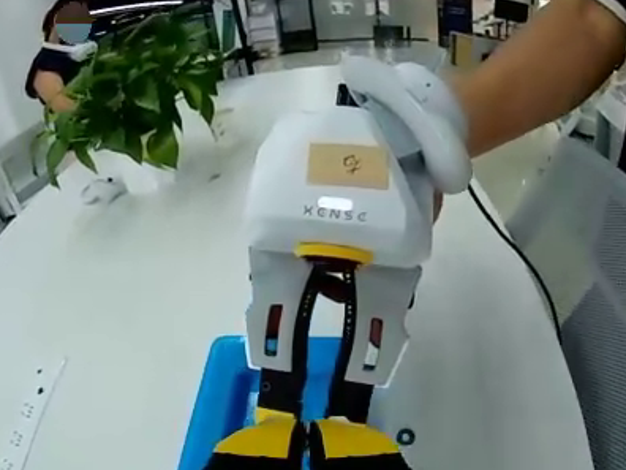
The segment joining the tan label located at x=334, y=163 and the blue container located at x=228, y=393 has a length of 9.4 inches.
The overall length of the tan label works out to 1.0 inches.
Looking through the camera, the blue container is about 10.8 inches away.
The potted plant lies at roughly 16.3 inches from the camera.
